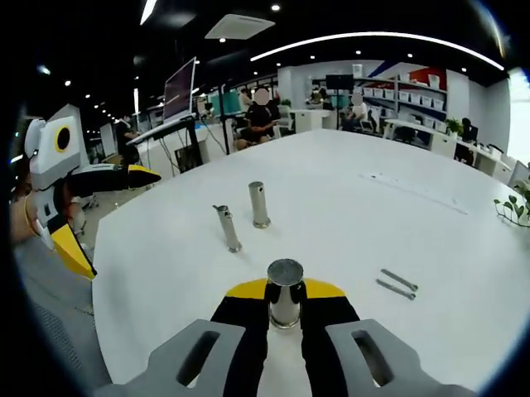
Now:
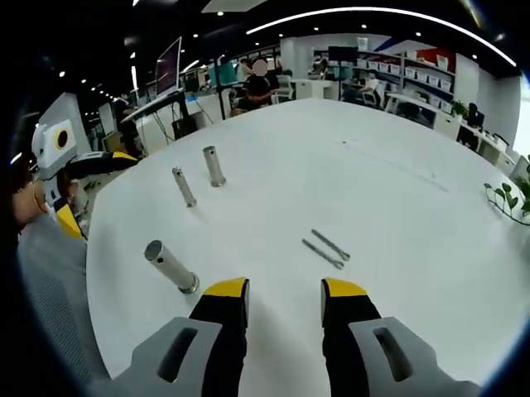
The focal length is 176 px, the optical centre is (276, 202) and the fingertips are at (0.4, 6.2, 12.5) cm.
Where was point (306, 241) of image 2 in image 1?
[380, 281]
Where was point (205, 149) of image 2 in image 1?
[251, 184]
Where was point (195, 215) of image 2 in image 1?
[244, 263]
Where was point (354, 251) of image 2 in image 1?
[419, 282]
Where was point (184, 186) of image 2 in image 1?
[229, 228]
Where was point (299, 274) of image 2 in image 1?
[379, 310]
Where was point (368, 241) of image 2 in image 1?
[427, 271]
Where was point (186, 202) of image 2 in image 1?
[228, 246]
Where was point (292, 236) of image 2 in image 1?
[363, 277]
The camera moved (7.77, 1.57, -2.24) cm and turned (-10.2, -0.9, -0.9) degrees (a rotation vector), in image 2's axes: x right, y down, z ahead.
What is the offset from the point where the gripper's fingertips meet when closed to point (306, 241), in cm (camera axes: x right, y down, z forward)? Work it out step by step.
Match in image 1: (380, 281)
Lens distortion: too large to triangulate
Depth by eye ≈ 18.1 cm
Right of the camera ≈ 3.2 cm
Down from the camera ≈ 4.2 cm
From the fingertips = (right, down, depth) − fingertips = (3.2, 4.2, 18.1) − (0.4, 6.2, 12.5) = (2.8, -2.0, 5.6) cm
Between the fingers? no
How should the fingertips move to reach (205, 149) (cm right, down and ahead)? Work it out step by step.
Match in image 1: (251, 184)
Lens distortion: too large to triangulate
Depth by eye ≈ 24.1 cm
Right of the camera ≈ -10.6 cm
Down from the camera ≈ -7.9 cm
From the fingertips = (right, down, depth) − fingertips = (-10.6, -7.9, 24.1) − (0.4, 6.2, 12.5) = (-11.0, -14.1, 11.6) cm
Between the fingers? no
